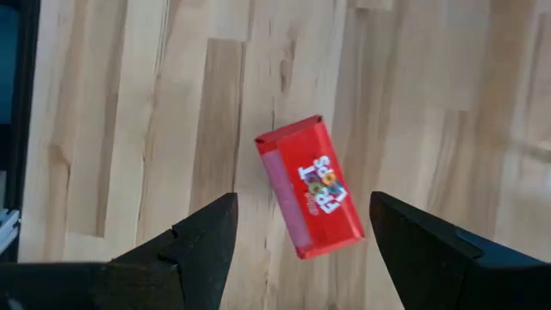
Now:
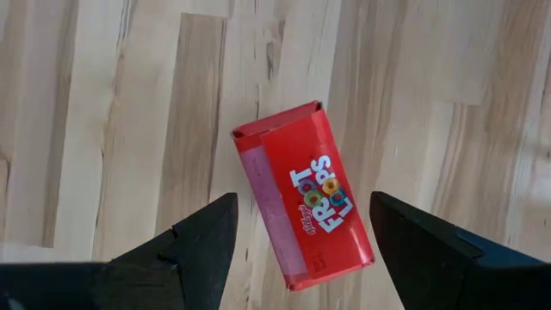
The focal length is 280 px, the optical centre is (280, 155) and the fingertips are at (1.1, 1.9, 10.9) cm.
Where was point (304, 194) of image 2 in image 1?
[309, 184]
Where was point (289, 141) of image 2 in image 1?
[297, 145]
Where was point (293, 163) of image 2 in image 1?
[300, 161]
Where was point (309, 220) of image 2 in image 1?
[313, 204]
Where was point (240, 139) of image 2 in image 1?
[261, 144]
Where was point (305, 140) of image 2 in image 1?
[309, 145]
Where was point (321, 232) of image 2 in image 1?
[322, 213]
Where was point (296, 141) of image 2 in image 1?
[302, 145]
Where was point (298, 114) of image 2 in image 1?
[304, 125]
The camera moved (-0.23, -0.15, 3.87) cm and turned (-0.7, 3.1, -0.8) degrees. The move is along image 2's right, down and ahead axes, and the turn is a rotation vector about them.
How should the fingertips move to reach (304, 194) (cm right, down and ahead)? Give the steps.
In image 1: (309, 184)
Lens distortion: small
Without the rotation = (309, 184) rotated by (0.7, -3.1, 0.8) degrees = (293, 181)
Parallax in y = 181 - 194 = -13 px
Pixels from centre = 181 - 155 = 26 px
Depth = (focal length * move down - pixels from centre * move ahead) / parallax = (280 * (-0.15) - 26 * 3.87) / (-13) = (-42 - 100.62) / (-13) = -142.62 / (-13) = 11.0 cm
Right of the camera = (x - centre x) * depth / focal length = (304 - 280) * 11.0 / 280 = 0.9 cm
Down from the camera = (y - centre y) * depth / focal length = (194 - 155) * 11.0 / 280 = 1.5 cm
Offset = (right, down, depth) - fingertips = (0.9, 1.5, 11.0) - (1.1, 1.9, 10.9) = (-0.2, -0.4, 0.1) cm
Between the fingers? yes
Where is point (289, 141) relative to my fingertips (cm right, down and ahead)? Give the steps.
In image 1: (297, 145)
Lens distortion: small
Without the rotation = (297, 145) rotated by (0.7, -3.1, 0.8) degrees = (282, 142)
Parallax in x = 282 - 289 = -7 px, too small to triangulate
Depth: about 11.0 cm
Right of the camera = (x - centre x) * depth / focal length = (289 - 280) * 11.0 / 280 = 0.4 cm
Down from the camera = (y - centre y) * depth / focal length = (141 - 155) * 11.0 / 280 = -0.6 cm
Offset = (right, down, depth) - fingertips = (0.4, -0.6, 11.0) - (1.1, 1.9, 10.9) = (-0.7, -2.5, 0.1) cm
Between the fingers? no
